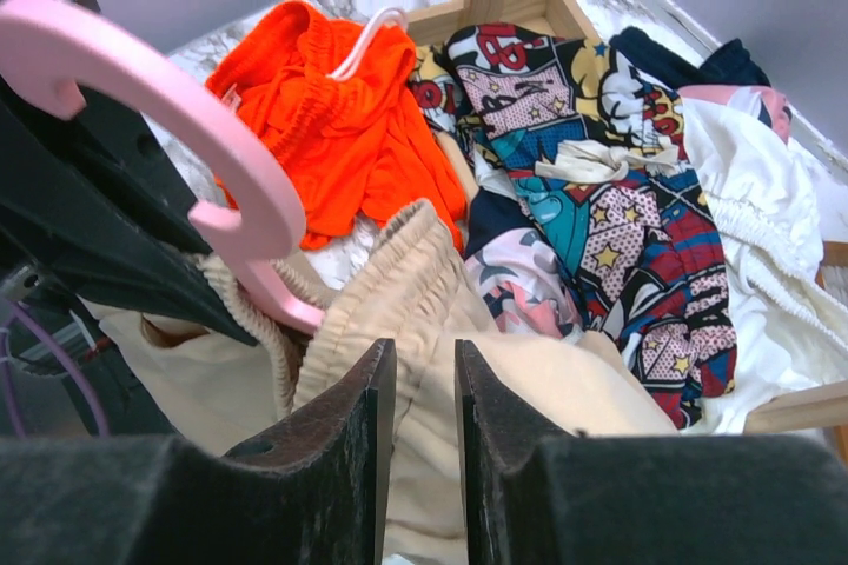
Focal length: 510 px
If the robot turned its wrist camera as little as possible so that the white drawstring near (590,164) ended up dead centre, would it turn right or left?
Right
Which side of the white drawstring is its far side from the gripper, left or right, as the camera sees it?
Right
